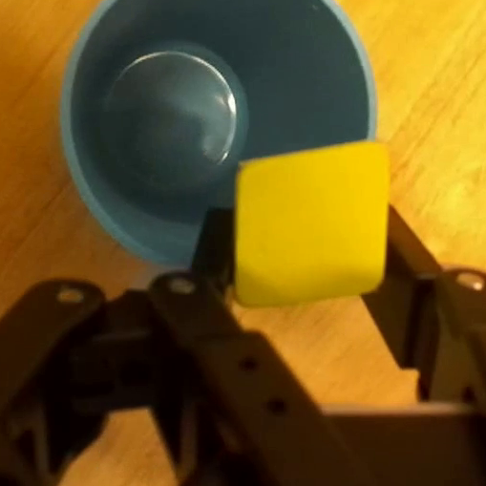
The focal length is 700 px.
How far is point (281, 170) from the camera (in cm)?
13.6
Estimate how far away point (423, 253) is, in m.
0.145
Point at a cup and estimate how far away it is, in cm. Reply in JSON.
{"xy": [305, 32], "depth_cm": 18.1}
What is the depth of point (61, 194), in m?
0.249
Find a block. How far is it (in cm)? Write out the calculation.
Position in the image: (313, 223)
Edge pixels: (233, 224), (388, 224)
Size in pixels = 388 − 233 = 155 px
Real size ≈ 3.0 cm
Depth = focal length × real size ÷ size in pixels = 700 × 3.0 ÷ 155 = 13.5 cm
